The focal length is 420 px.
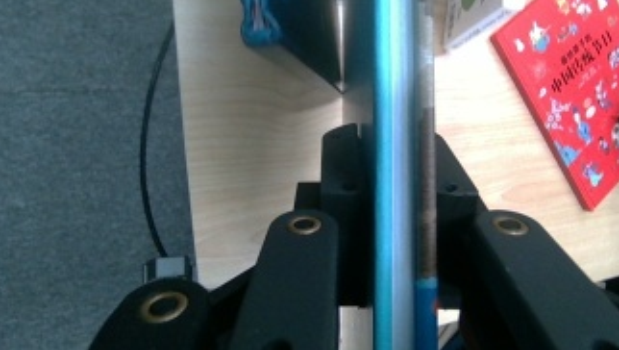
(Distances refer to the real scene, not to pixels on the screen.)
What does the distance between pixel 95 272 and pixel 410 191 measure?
1.025 meters

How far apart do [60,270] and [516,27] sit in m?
0.971

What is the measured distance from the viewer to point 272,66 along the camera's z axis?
0.359 meters

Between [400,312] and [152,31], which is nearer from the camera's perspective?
[400,312]

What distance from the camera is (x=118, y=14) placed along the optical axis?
2.959 ft

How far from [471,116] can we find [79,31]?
32.72 inches

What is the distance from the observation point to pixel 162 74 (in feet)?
3.079

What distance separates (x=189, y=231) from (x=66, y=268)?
0.842 ft

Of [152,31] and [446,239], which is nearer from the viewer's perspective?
[446,239]

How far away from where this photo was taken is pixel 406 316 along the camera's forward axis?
2.71 inches

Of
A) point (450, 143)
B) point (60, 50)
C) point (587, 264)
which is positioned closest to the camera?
point (450, 143)

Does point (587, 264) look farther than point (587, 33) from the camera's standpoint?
Yes

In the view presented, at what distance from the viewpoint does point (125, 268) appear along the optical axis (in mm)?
969

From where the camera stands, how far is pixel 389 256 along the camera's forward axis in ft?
0.228

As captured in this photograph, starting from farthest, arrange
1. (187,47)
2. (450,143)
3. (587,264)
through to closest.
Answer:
(587,264) → (450,143) → (187,47)

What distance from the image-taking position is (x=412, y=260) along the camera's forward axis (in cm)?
6.9

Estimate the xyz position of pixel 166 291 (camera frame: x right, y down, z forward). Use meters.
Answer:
(-0.021, 0.017, 0.065)

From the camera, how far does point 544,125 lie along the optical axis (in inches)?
17.34

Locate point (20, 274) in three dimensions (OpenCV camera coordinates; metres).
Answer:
(-0.594, 0.203, 0.909)

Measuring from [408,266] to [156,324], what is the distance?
0.039 m

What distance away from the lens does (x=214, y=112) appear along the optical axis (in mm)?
350

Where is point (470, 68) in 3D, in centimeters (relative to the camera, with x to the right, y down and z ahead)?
(16.7, -11.1, 41.7)

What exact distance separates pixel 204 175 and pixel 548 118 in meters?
0.367
